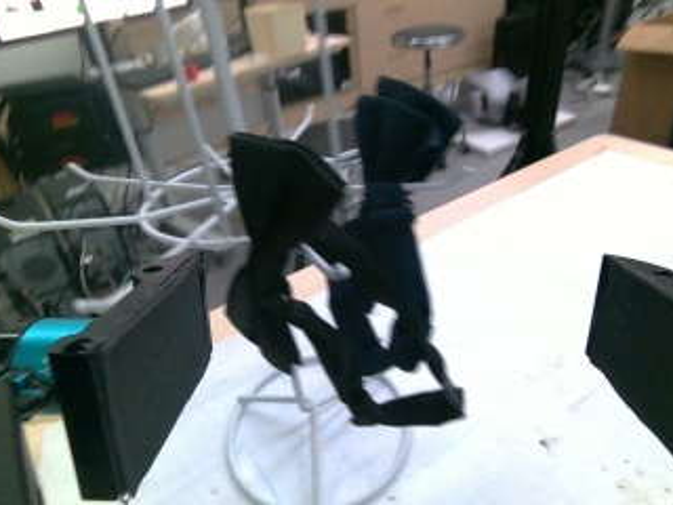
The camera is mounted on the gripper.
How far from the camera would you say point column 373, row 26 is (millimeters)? Depth: 2729 mm.
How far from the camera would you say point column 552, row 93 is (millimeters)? Depth: 1447 mm.
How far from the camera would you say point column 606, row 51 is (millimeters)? Depth: 3093 mm.
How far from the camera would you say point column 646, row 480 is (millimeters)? Depth: 285 mm.
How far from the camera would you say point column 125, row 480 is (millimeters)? Depth: 66 mm.
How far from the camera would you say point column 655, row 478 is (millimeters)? Depth: 286 mm.
